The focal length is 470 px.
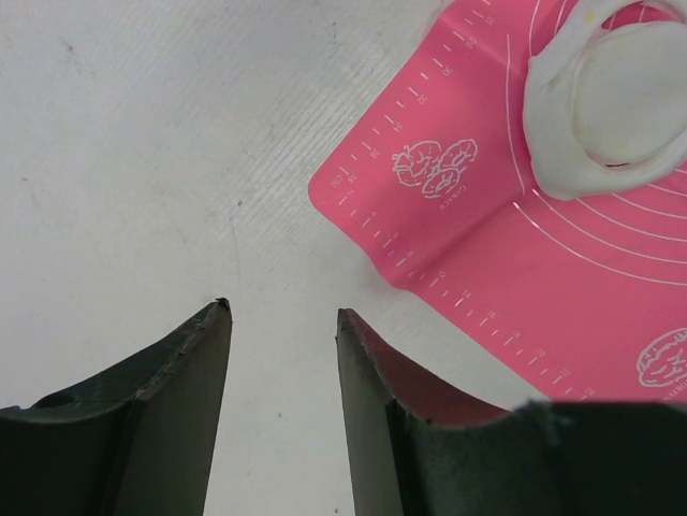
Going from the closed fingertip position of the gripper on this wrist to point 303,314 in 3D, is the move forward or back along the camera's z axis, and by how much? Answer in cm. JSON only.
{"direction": "forward", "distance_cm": 15.4}

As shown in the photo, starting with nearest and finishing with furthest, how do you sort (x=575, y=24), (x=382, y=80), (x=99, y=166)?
(x=575, y=24)
(x=382, y=80)
(x=99, y=166)

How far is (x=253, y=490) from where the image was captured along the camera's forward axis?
1.130 feet

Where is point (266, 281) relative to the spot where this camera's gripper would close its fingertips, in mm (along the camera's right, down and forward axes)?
(-30, -4, 151)

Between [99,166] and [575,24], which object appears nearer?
[575,24]

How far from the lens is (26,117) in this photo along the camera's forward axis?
0.943 feet

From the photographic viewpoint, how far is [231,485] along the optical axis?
0.346 metres

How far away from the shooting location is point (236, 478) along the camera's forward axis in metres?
0.344

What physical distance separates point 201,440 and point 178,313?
0.218 m

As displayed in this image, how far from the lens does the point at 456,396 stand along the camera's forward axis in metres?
0.082

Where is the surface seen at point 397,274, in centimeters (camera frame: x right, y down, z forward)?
(3.0, 0.9, 26.6)

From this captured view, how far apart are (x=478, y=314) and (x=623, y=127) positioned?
0.400ft

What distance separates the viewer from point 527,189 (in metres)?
0.255

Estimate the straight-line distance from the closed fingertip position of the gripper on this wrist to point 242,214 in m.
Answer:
0.155

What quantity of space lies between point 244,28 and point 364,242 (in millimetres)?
141

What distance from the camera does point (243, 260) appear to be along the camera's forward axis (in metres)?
0.297

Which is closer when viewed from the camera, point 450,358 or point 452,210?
point 452,210

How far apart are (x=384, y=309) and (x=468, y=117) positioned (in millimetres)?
121

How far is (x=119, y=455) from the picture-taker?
0.195 ft

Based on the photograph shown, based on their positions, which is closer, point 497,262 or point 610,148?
point 610,148

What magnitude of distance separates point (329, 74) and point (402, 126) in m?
0.050

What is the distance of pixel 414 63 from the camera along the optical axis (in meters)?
0.257

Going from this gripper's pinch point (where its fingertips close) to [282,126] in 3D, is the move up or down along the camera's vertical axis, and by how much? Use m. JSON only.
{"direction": "up", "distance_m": 0.096}

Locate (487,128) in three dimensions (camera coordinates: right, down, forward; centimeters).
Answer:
(7.7, -7.0, 26.0)

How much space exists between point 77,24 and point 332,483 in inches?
13.72

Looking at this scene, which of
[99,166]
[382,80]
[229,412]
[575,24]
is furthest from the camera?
[229,412]

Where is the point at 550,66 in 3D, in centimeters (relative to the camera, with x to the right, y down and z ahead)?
(9.6, -8.9, 22.7)
